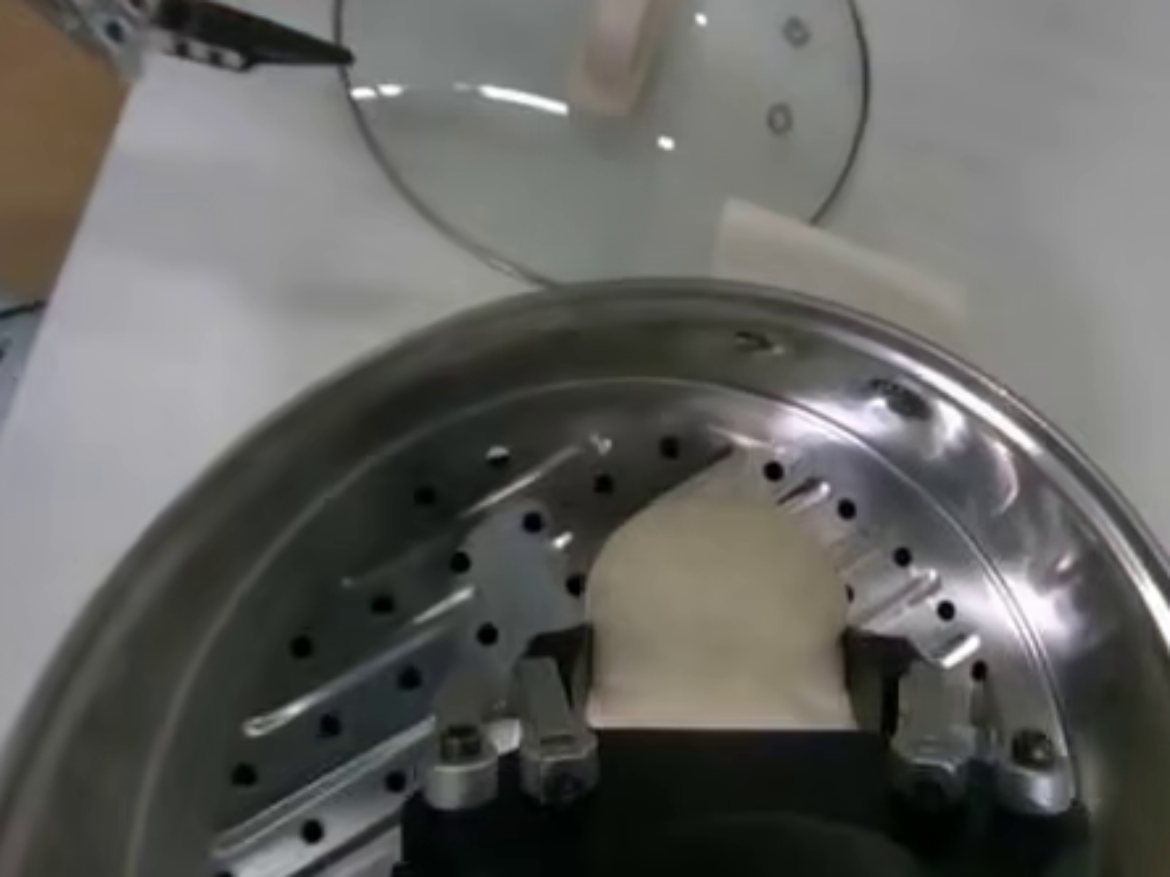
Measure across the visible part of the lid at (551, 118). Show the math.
True size ≈ 26.2 cm
Edge pixels: (359, 118), (863, 118)
Size in the image = 863 − 359 = 504 px
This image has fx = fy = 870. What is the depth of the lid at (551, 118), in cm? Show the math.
Depth = focal length × true size / size in the image = 870 × 26.2 / 504 = 45.2 cm
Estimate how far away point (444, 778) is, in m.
0.141
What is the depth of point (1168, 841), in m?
0.227
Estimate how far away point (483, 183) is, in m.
0.429
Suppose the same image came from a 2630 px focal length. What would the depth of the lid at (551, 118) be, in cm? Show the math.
Depth = focal length × true size / size in the image = 2630 × 26.2 / 504 = 136.7 cm
